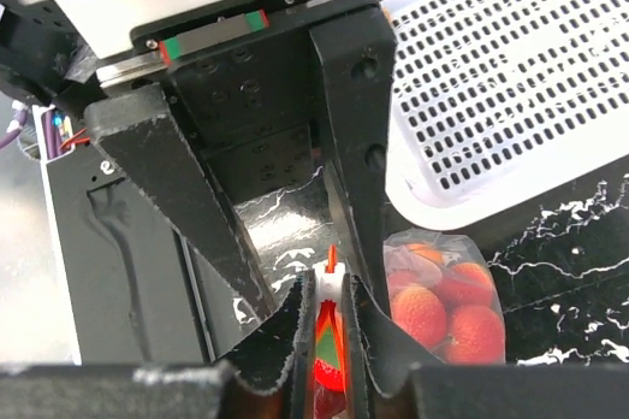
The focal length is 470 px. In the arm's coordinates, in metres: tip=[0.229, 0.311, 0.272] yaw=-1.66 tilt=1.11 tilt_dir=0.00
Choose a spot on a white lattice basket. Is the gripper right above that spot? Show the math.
White lattice basket: pixel (556, 46)
Going straight down, the gripper lands at: (329, 282)
Gap right in the picture ≈ 0.153 m
Gap up in the picture ≈ 0.223 m
Picture right, in the arm's axes = (cos(yaw), sin(yaw)) = (cos(-1.66), sin(-1.66)) = (-0.089, -0.996)
Picture up, in the arm's axes = (-sin(yaw), cos(yaw)) = (0.996, -0.089)
Move = gap right × picture right + gap up × picture up = 0.153 × (-0.089, -0.996) + 0.223 × (0.996, -0.089) = (0.208, -0.172) m
Goal = tip + move = (0.229, 0.311) + (0.208, -0.172) = (0.437, 0.139) m
Distance to move = √(0.208² + (-0.172)²) = 0.270 m
Lined up (within 0.02 m)? 0.270 ≥ 0.02, so no
